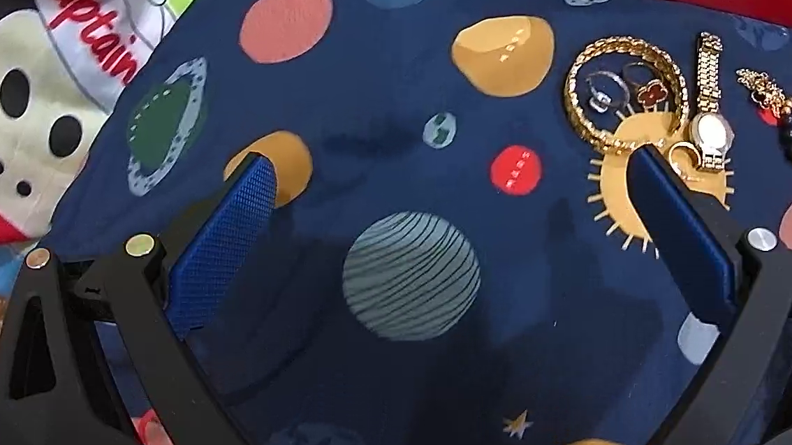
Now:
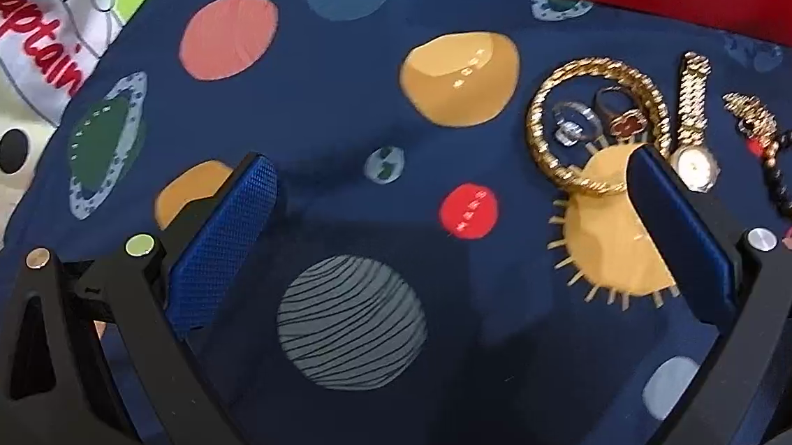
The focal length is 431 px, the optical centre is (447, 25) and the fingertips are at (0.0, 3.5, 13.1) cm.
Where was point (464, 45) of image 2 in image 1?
[505, 26]
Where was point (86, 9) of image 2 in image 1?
[141, 2]
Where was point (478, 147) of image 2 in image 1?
[522, 114]
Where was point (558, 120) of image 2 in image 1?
[591, 89]
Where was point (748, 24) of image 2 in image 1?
[756, 8]
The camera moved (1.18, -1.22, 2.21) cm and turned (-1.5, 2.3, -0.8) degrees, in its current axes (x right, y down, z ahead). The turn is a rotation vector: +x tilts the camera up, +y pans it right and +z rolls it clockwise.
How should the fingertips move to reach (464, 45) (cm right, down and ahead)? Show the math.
Match in image 1: (505, 26)
Lens distortion: small
With the camera's turn undone = (505, 26) rotated by (1.5, -2.3, 0.8) degrees = (488, 15)
Shift in y = 15 - 45 = -30 px
Pixels from centre = 15 - 25 = -10 px
Depth = (focal length × move down - pixels from centre × move ahead) / shift = (431 × (-1.22) - (-10) × 2.21) / (-30) = (-525.82 - (-22.1)) / (-30) = -503.72 / (-30) = 16.8 cm
Right of the camera = (x - centre x) × depth / focal length = (464 - 447) × 16.8 / 431 = 0.7 cm
Down from the camera = (y - centre y) × depth / focal length = (45 - 25) × 16.8 / 431 = 0.8 cm
From the fingertips = (right, down, depth) - fingertips = (0.7, 0.8, 16.8) - (0.0, 3.5, 13.1) = (0.7, -2.7, 3.7) cm
Between the fingers? no
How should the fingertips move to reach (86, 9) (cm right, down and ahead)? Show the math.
Match in image 1: (141, 2)
Lens distortion: too large to triangulate
Depth by eye ≈ 17.2 cm
Right of the camera ≈ -19.6 cm
Down from the camera ≈ -0.9 cm
From the fingertips = (right, down, depth) - fingertips = (-19.6, -0.9, 17.2) - (0.0, 3.5, 13.1) = (-19.6, -4.4, 4.1) cm
Between the fingers? no
